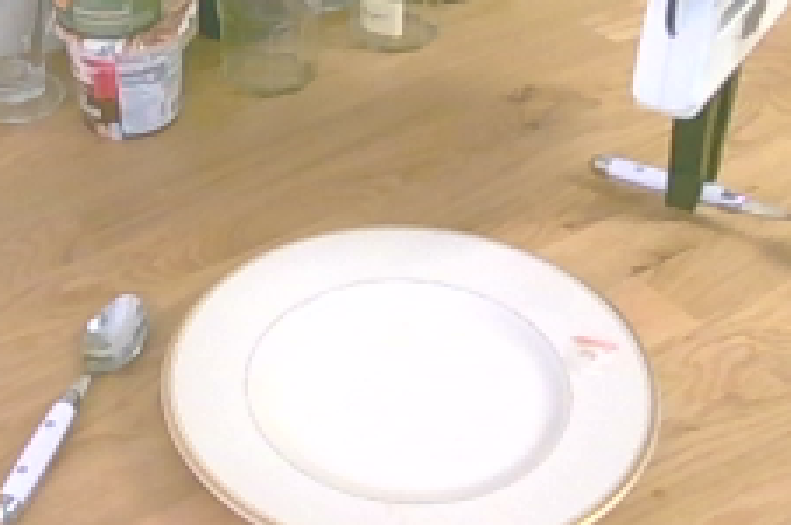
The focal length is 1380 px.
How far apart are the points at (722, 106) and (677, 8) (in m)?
0.140
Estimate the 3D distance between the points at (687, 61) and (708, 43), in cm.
1.7
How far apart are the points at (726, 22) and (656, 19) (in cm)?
5.6
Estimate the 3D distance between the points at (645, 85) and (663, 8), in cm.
4.5
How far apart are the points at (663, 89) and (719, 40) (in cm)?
4.5
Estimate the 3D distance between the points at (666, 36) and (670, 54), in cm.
0.9
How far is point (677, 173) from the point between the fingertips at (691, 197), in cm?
2.9
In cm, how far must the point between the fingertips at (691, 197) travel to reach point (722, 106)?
6.4
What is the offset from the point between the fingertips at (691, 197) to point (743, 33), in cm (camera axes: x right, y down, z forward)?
0.5, -9.2, -8.0
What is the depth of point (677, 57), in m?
0.723
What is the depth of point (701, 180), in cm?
83.7
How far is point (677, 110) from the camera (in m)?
0.736
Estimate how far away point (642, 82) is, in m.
0.739
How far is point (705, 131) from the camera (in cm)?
81.5
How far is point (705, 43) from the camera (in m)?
0.721
